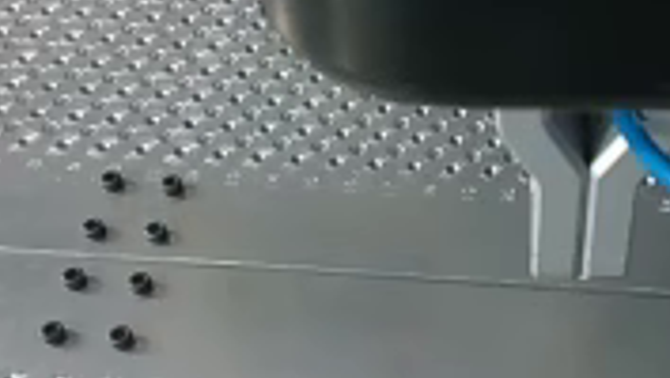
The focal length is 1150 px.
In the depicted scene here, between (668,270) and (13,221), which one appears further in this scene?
(13,221)

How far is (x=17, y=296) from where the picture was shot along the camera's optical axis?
1.823ft

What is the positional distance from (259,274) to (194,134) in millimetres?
100

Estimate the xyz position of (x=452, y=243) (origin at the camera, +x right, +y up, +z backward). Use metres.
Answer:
(0.056, -0.027, -0.553)

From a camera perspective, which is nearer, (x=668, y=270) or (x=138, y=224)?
(x=668, y=270)

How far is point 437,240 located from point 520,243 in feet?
0.133

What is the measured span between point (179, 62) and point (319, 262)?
0.164 m

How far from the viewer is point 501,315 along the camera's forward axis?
1.718 feet

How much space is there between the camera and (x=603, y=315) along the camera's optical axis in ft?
1.701

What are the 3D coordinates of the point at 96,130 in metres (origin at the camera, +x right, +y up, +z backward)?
(-0.122, 0.031, -0.623)

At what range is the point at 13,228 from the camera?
1.912ft

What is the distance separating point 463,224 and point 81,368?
186 millimetres

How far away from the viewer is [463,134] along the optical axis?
601 mm

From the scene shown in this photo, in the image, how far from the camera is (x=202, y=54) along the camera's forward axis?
65.5 centimetres

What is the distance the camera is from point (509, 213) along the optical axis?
0.563m

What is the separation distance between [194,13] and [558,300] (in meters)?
0.283

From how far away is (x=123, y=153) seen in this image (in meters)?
0.610

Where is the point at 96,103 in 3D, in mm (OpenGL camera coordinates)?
(-125, 45, -636)

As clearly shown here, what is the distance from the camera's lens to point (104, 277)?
0.558 meters

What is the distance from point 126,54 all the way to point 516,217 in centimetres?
24.2
